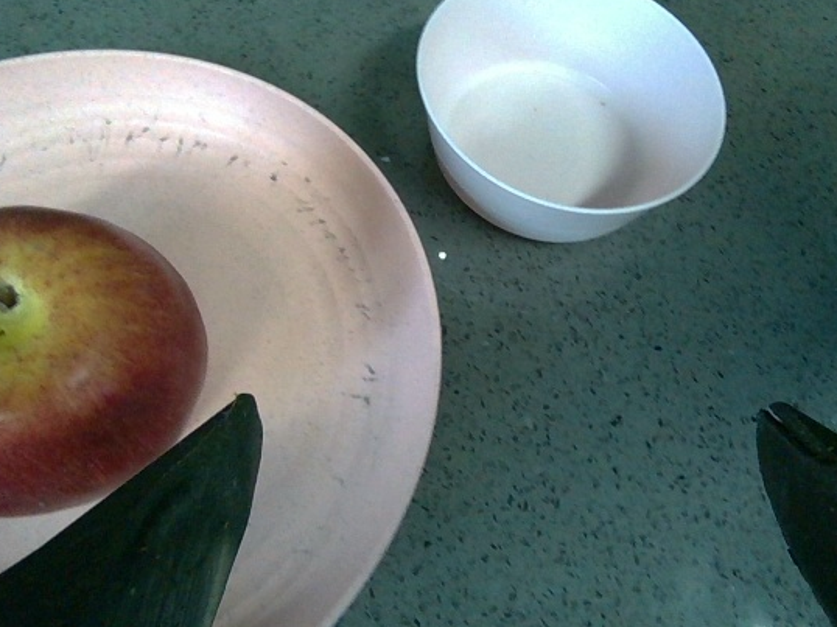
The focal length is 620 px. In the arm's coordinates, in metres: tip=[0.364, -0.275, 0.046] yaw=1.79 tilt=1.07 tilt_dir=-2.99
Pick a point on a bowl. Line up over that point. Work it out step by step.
Bowl: pixel (576, 103)
Going straight down, the gripper lands at: (419, 539)
Gap right in the image ≈ 0.062 m
Gap up in the image ≈ 0.185 m
Image right, in the arm's axes = (cos(yaw), sin(yaw)) = (cos(1.79), sin(1.79)) = (-0.217, 0.976)
Image up, in the arm's axes = (-sin(yaw), cos(yaw)) = (-0.976, -0.217)
Move = gap right × image right + gap up × image up = 0.062 × (-0.217, 0.976) + 0.185 × (-0.976, -0.217) = (-0.194, 0.020) m
Goal = tip + move = (0.364, -0.275) + (-0.194, 0.020) = (0.170, -0.255) m
Distance to move = √((-0.194)² + 0.020²) = 0.195 m
Lined up before moving (within 0.02 m)? 0.195 ≥ 0.02, so no
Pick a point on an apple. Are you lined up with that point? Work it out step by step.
Apple: pixel (81, 339)
Going straight down, the gripper lands at: (419, 539)
Gap right in the image ≈ -0.087 m
Gap up in the image ≈ 0.027 m
Image right, in the arm's axes = (cos(yaw), sin(yaw)) = (cos(1.79), sin(1.79)) = (-0.217, 0.976)
Image up, in the arm's axes = (-sin(yaw), cos(yaw)) = (-0.976, -0.217)
Move = gap right × image right + gap up × image up = -0.087 × (-0.217, 0.976) + 0.027 × (-0.976, -0.217) = (-0.007, -0.091) m
Goal = tip + move = (0.364, -0.275) + (-0.007, -0.091) = (0.357, -0.366) m
Distance to move = √((-0.007)² + (-0.091)²) = 0.091 m
Lined up (within 0.02 m)? 0.091 ≥ 0.02, so no
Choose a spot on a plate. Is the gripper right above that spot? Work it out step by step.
Plate: pixel (291, 241)
Going straight down, the gripper lands at: (419, 539)
Gap right in the image ≈ -0.054 m
Gap up in the image ≈ 0.101 m
Image right, in the arm's axes = (cos(yaw), sin(yaw)) = (cos(1.79), sin(1.79)) = (-0.217, 0.976)
Image up, in the arm's axes = (-sin(yaw), cos(yaw)) = (-0.976, -0.217)
Move = gap right × image right + gap up × image up = -0.054 × (-0.217, 0.976) + 0.101 × (-0.976, -0.217) = (-0.087, -0.075) m
Goal = tip + move = (0.364, -0.275) + (-0.087, -0.075) = (0.277, -0.350) m
Distance to move = √((-0.087)² + (-0.075)²) = 0.115 m
Lined up (within 0.02 m)? 0.115 ≥ 0.02, so no
